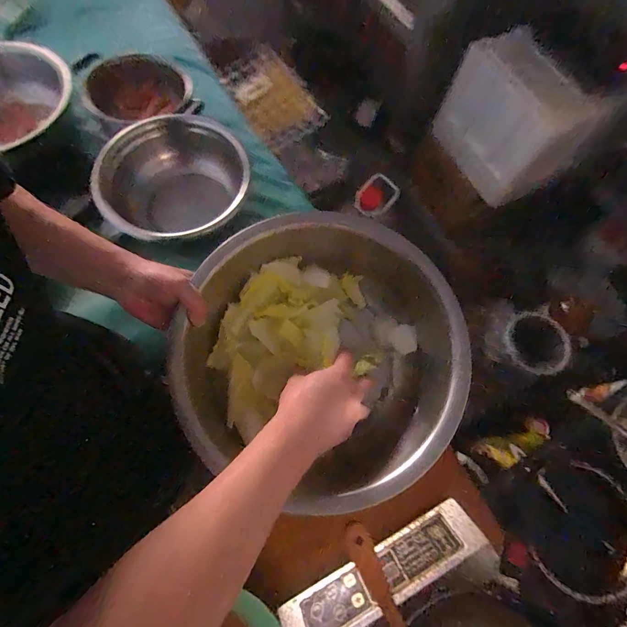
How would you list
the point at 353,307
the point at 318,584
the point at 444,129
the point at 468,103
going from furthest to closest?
the point at 444,129 → the point at 468,103 → the point at 318,584 → the point at 353,307

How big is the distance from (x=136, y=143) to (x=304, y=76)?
3.125ft

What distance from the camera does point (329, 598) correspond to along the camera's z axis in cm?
54.7

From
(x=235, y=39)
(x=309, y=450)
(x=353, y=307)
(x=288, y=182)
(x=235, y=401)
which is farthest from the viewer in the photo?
(x=235, y=39)

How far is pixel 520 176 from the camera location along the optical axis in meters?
1.20

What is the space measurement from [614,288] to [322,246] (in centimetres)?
110.4

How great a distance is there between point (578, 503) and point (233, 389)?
734 millimetres

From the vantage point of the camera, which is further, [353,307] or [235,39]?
[235,39]

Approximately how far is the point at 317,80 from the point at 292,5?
9.97 inches

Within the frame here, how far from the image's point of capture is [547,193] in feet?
3.74

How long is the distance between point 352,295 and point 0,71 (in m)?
1.09

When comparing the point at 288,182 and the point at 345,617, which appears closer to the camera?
the point at 345,617

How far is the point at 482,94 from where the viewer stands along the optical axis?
100.0 centimetres

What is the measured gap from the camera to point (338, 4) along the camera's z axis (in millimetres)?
1098

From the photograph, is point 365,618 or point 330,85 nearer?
point 365,618

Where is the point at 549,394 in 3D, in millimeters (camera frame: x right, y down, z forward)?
(720, 246, 1045)

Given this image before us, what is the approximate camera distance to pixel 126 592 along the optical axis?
0.25 m

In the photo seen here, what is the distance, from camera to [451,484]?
72.3 centimetres

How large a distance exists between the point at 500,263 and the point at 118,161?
1209mm

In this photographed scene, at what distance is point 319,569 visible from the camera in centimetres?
58.4

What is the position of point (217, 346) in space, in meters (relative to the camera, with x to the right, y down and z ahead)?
(-0.127, 0.044, 0.453)

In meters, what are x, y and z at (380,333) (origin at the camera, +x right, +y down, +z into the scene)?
(0.095, 0.028, 0.490)

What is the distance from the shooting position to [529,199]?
47.66 inches
